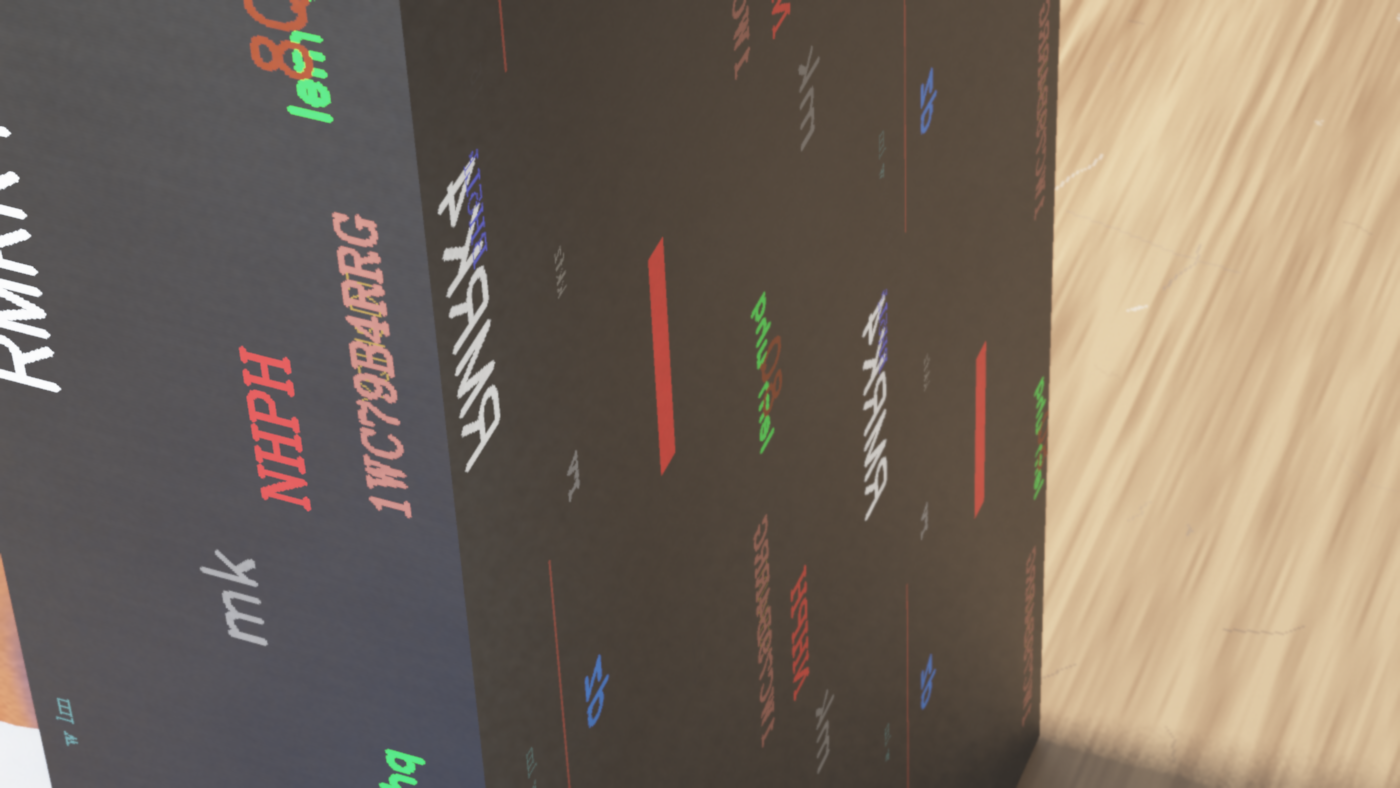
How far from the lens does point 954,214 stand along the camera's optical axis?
1.780 ft

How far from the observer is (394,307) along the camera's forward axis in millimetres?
376

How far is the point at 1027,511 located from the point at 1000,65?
10.0 cm

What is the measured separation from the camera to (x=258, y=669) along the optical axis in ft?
1.379

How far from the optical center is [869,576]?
545 millimetres

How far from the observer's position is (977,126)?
54.3 centimetres

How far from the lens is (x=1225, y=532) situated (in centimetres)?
70.7

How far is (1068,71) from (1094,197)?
38 mm

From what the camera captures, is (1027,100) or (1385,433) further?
(1385,433)

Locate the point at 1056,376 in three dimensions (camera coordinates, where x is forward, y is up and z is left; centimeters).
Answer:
(73.7, 0.3, -6.4)

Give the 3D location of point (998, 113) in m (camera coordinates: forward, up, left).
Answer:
(0.552, 0.038, -0.040)

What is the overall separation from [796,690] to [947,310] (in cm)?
6.0

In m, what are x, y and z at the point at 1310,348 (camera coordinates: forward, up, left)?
(0.740, 0.008, -0.109)

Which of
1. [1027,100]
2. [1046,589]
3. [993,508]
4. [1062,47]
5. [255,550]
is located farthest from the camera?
[1062,47]

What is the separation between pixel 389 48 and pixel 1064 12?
47.2 centimetres

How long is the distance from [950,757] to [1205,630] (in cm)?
9.0

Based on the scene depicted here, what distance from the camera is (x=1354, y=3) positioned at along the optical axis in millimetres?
812

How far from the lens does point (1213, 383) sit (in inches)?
28.89

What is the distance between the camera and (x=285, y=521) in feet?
1.321

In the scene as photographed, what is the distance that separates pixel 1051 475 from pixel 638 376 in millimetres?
292

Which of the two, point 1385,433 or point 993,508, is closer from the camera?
point 993,508

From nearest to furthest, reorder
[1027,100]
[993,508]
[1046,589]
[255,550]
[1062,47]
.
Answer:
[255,550] < [1027,100] < [993,508] < [1046,589] < [1062,47]
